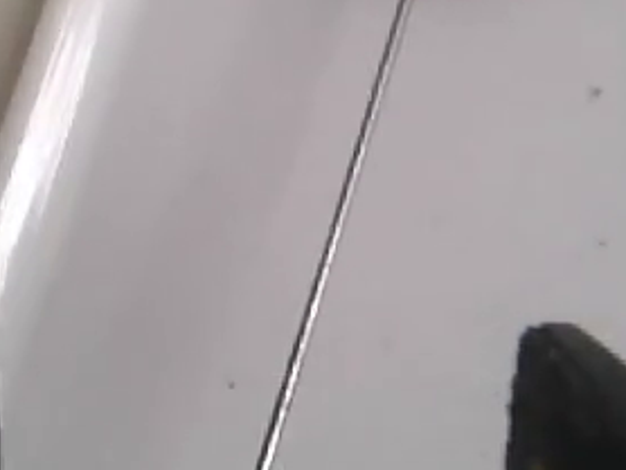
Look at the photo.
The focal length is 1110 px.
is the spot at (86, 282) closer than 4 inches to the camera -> no
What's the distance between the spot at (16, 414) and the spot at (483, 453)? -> around 3.9 inches
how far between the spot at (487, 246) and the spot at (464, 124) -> around 1.0 inches
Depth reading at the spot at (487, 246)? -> around 8.5 inches
